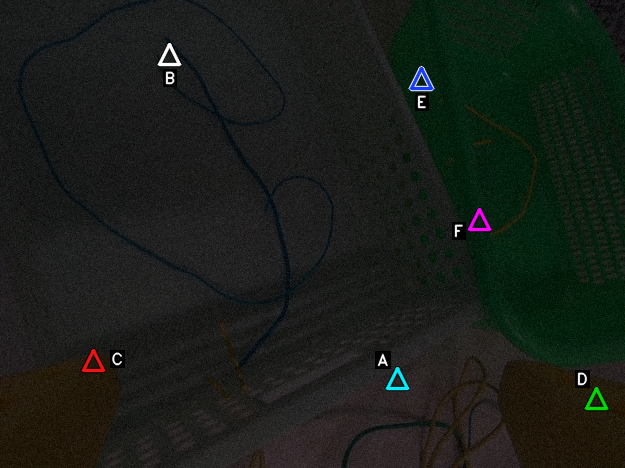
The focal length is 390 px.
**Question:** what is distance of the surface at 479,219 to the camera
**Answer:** Its depth is about 0.242 m.

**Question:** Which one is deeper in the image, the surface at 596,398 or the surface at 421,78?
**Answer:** That would be the surface at 421,78.

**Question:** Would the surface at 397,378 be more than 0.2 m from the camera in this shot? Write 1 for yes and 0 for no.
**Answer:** 1

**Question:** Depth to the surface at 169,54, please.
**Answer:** Roughly 0.293 m.

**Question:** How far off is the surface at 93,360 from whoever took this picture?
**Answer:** Depth: 0.086 m.

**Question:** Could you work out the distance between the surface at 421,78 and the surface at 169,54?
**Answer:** Around 0.208 m, point to point.

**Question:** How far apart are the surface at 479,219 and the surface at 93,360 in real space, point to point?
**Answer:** Approximately 0.225 m.

